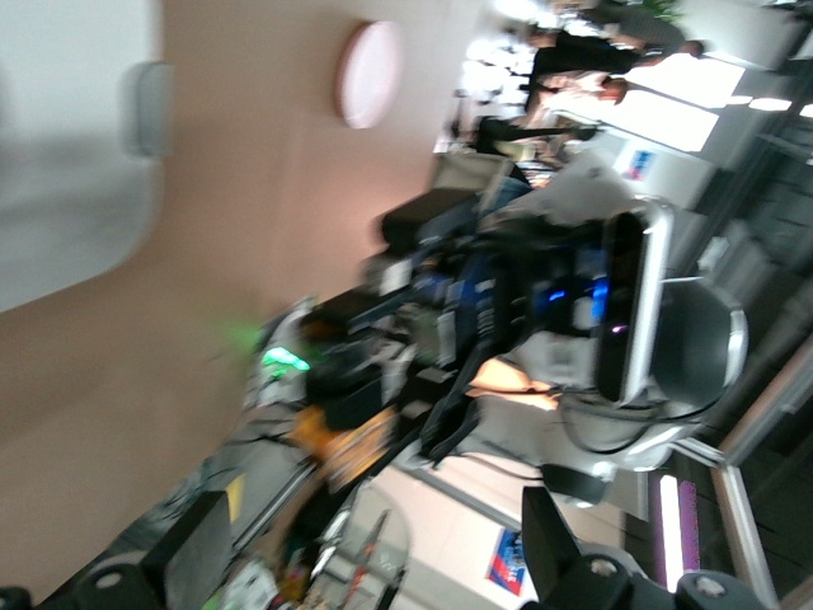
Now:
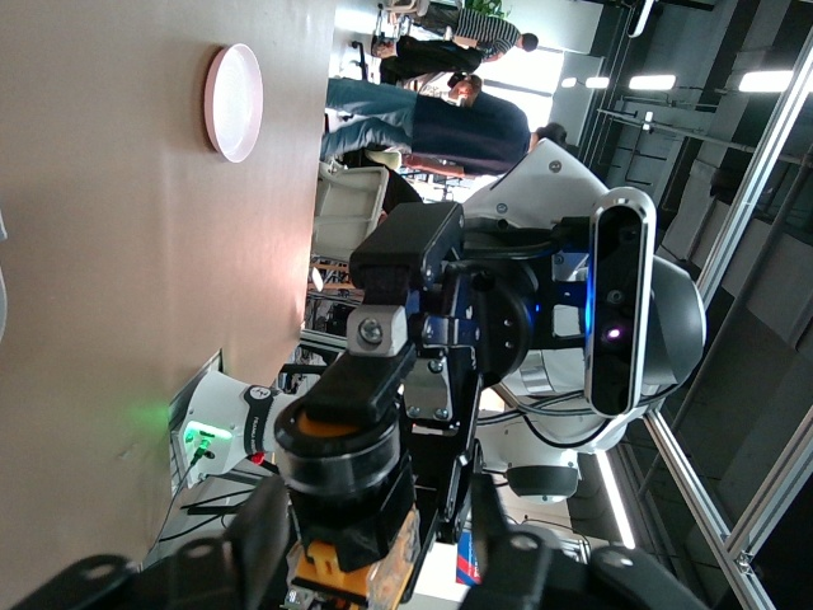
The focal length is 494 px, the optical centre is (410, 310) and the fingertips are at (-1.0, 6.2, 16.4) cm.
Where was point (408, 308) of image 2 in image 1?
[412, 264]
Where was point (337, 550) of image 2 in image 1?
[325, 412]
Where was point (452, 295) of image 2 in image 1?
[464, 265]
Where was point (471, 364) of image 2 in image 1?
[477, 328]
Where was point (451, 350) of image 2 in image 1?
[458, 312]
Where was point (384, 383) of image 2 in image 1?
[365, 310]
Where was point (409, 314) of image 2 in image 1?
[411, 269]
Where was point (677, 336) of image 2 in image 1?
[702, 359]
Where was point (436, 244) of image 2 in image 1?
[443, 218]
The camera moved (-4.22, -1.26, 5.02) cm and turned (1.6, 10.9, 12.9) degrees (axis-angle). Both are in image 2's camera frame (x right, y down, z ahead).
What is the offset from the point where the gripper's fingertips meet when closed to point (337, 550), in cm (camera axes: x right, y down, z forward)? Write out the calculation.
In image 1: (325, 412)
Lens distortion: small
Without the rotation = (325, 412) rotated by (-1.6, -10.9, -12.9) degrees = (252, 460)
Disparity in y = 460 - 550 = -90 px
Pixels from centre = 460 - 310 = 150 px
Depth = (focal length * move down - pixels from centre * move ahead) / disparity = (494 * (-1.26) - 150 * 5.02) / (-90) = (-622.44 - 753) / (-90) = -1375.44 / (-90) = 15.3 cm
Right of the camera = (x - centre x) * depth / focal length = (337 - 410) * 15.3 / 494 = -2.3 cm
Down from the camera = (y - centre y) * depth / focal length = (550 - 310) * 15.3 / 494 = 7.4 cm
Offset = (right, down, depth) - fingertips = (-2.3, 7.4, 15.3) - (-1.0, 6.2, 16.4) = (-1.3, 1.2, -1.1) cm
Would the fingertips close on that exact spot? maybe
